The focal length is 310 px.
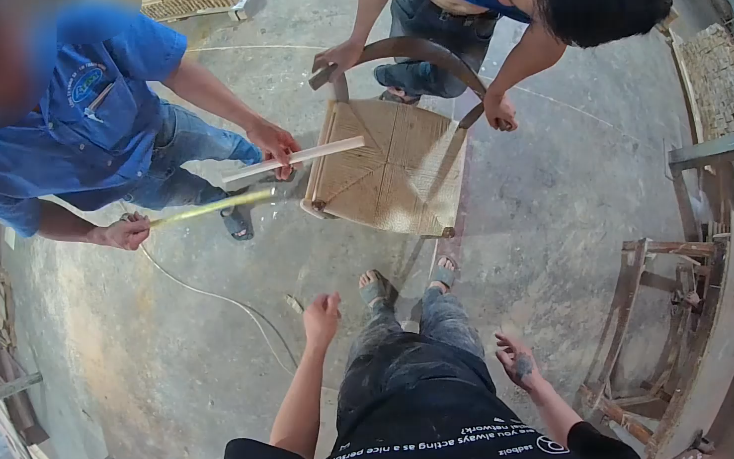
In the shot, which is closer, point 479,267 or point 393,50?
point 393,50

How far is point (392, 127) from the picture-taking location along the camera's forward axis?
1.00m

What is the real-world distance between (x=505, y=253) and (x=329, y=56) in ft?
4.13

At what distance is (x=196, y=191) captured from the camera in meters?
0.97

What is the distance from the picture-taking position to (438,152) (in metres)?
0.99

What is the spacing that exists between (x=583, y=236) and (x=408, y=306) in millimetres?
1132

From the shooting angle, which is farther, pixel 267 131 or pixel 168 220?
pixel 267 131

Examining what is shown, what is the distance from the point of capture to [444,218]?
0.97 meters

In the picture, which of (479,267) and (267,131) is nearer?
(267,131)

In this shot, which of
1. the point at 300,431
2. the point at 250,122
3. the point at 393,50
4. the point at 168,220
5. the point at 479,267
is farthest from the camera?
the point at 479,267

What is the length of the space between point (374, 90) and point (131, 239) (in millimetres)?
1266

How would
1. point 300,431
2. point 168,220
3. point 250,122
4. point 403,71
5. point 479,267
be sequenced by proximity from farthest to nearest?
1. point 479,267
2. point 403,71
3. point 250,122
4. point 168,220
5. point 300,431

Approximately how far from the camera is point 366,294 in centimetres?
140.8

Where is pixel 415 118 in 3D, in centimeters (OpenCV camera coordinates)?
(17.0, -38.4, 99.7)

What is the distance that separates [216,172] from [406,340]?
1.36 metres

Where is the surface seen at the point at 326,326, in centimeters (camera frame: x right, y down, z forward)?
(-7.7, 19.0, 57.3)

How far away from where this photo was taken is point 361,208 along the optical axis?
994 millimetres

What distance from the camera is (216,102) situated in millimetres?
561

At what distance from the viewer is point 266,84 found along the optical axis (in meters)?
1.43

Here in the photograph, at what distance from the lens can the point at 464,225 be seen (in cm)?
145.3

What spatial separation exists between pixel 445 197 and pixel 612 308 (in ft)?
5.23

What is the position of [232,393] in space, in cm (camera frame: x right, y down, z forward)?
(-79.6, 98.9, 150.4)

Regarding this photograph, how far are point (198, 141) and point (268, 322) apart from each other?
3.336ft
